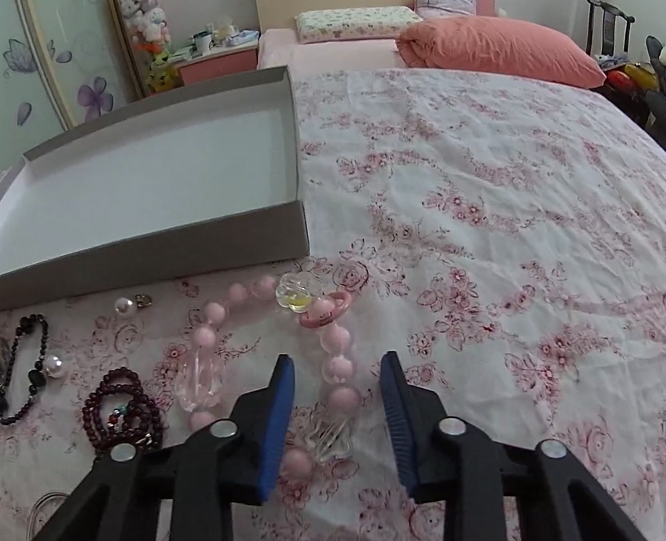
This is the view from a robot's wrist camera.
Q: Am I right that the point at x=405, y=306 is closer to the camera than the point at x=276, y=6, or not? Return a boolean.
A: True
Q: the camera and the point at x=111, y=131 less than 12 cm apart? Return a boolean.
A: False
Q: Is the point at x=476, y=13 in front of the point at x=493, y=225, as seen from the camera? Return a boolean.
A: False
